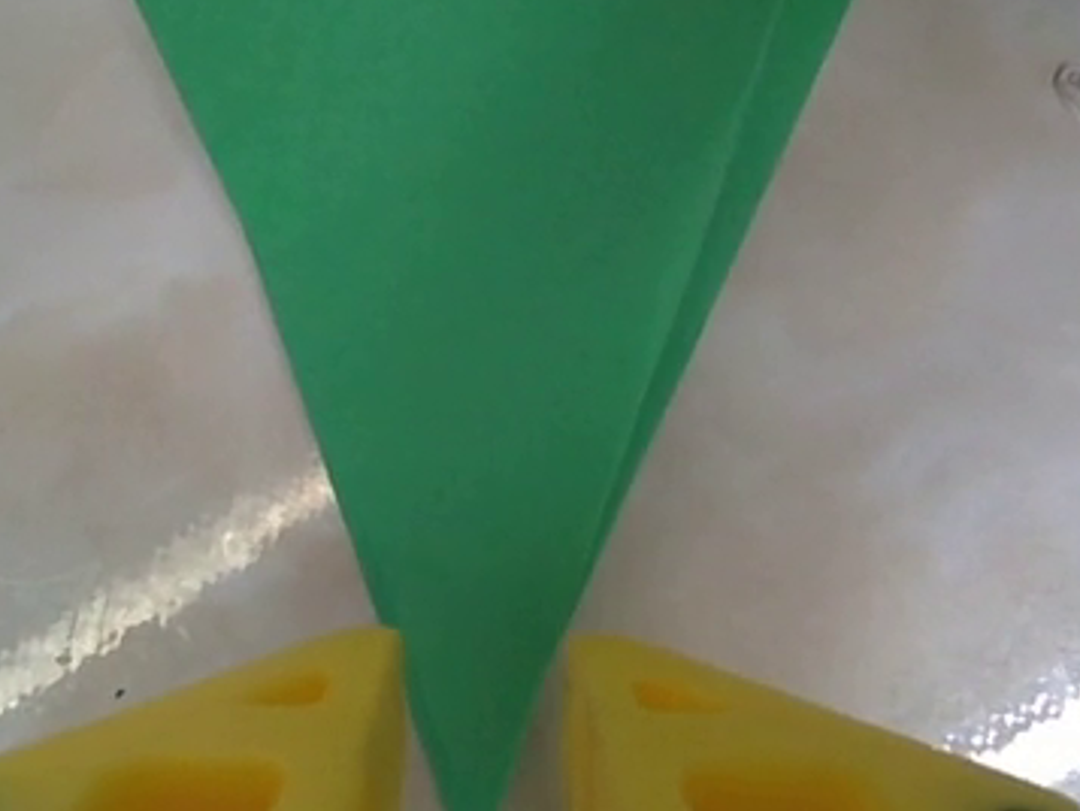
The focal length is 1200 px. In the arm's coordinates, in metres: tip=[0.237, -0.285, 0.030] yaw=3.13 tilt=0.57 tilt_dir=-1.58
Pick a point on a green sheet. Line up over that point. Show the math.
Green sheet: at (491, 59)
Where the gripper would land: (485, 642)
Offset right in the image ≈ 0.000 m
Offset up in the image ≈ 0.054 m
Image right, in the arm's axes = (cos(yaw), sin(yaw)) = (cos(3.13), sin(3.13)) = (-1.000, 0.012)
Image up, in the arm's axes = (-sin(yaw), cos(yaw)) = (-0.012, -1.000)
Move = offset right * image right + offset up * image up = 0.000 * (-1.000, 0.012) + 0.054 * (-0.012, -1.000) = (-0.001, -0.054) m
Goal = tip + move = (0.237, -0.285) + (-0.001, -0.054) = (0.236, -0.339) m
Length of the move = sqrt((-0.001)^2 + (-0.054)^2) = 0.054 m
Lined up before moving (within 0.02 m)? 0.054 >= 0.02, so no
